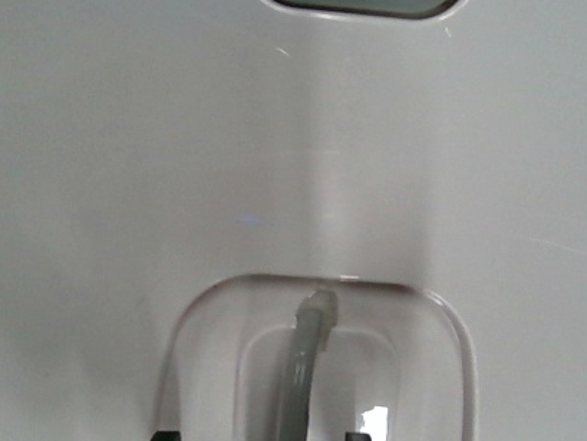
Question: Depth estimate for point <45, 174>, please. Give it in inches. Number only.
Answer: 6.2

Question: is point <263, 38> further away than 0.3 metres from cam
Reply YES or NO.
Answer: NO.

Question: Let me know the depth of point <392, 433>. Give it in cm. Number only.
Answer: 16.8

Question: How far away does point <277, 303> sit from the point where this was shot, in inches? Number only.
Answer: 6.6

